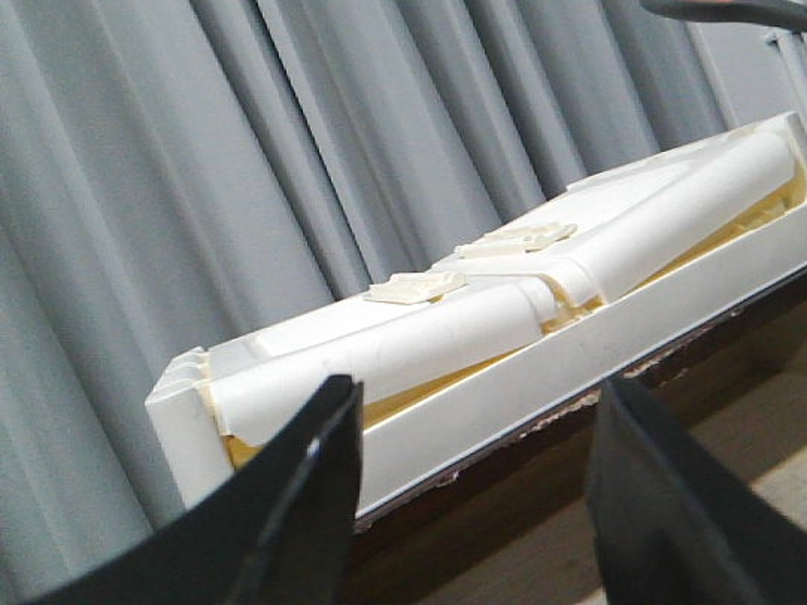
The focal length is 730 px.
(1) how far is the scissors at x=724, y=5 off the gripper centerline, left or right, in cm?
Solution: 13.2 to the right
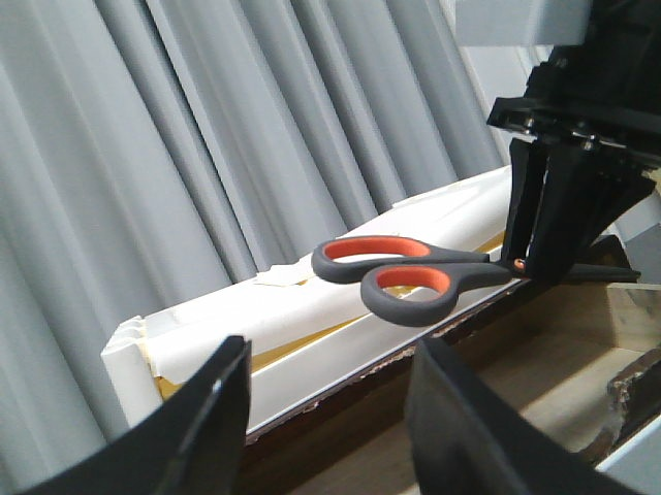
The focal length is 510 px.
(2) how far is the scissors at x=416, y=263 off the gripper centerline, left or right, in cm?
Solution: 4.5 to the right
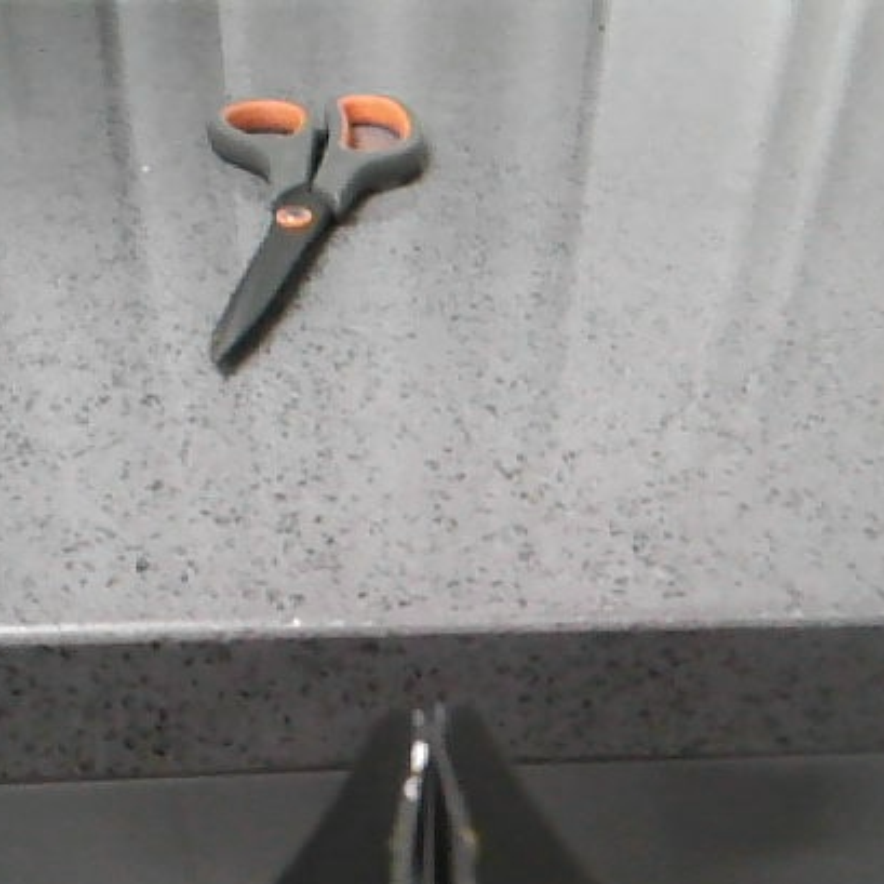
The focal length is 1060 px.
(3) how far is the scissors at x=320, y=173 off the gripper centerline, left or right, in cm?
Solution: 3.4 to the left
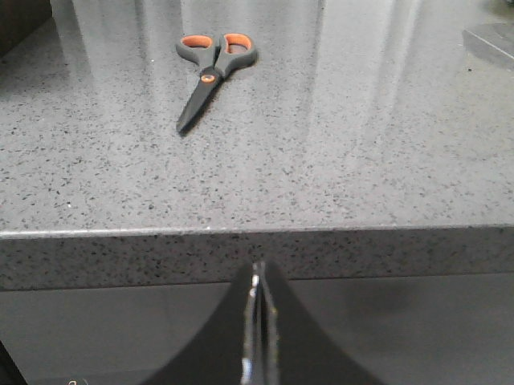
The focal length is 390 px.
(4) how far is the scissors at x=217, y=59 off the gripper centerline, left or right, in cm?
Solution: 3.6 to the left
